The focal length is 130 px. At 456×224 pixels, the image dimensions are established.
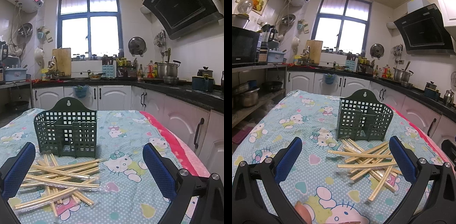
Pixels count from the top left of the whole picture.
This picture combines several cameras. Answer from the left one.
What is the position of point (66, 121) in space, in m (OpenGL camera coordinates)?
(-0.139, -0.029, -0.389)

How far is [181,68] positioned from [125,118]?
1.102m

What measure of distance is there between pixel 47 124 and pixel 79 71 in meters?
1.805

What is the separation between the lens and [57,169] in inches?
10.62

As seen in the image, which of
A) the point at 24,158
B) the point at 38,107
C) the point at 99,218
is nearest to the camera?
the point at 24,158

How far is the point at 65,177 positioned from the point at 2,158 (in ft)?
0.704

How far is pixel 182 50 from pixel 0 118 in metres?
2.089

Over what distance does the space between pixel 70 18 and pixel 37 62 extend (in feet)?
3.377

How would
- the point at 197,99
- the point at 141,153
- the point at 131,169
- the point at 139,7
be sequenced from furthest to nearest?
the point at 139,7
the point at 197,99
the point at 141,153
the point at 131,169

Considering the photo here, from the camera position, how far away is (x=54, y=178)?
0.237 metres

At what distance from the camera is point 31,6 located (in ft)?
3.829

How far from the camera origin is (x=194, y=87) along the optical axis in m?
0.624

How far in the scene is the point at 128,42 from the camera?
192.7 cm

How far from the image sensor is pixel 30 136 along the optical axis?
43.2 centimetres

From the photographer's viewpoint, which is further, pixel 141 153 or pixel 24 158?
pixel 141 153

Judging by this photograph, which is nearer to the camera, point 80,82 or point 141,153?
point 141,153

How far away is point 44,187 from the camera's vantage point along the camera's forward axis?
0.711ft

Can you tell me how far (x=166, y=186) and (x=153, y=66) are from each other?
1.801 metres

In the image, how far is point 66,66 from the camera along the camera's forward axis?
6.205 ft

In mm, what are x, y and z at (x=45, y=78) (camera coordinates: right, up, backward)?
(-1029, 526, -1825)

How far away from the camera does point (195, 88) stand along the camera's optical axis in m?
0.620

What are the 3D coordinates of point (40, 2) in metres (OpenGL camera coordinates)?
(-0.966, 1.628, -1.220)
